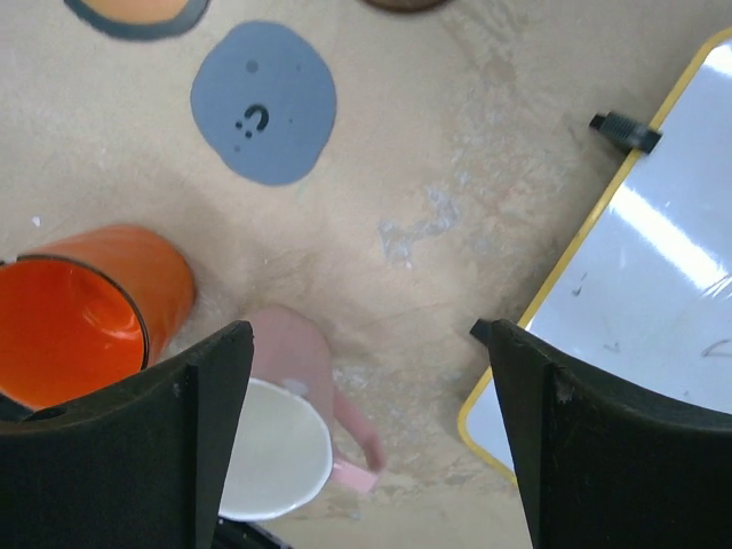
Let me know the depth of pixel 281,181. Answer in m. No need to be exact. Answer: 0.28
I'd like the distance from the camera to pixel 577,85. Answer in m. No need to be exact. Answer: 0.27
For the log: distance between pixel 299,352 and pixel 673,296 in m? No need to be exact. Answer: 0.22
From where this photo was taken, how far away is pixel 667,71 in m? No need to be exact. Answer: 0.27
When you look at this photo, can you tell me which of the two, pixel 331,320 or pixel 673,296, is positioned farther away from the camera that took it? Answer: pixel 331,320
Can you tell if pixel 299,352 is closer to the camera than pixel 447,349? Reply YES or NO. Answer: YES
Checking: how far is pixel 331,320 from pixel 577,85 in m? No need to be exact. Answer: 0.22
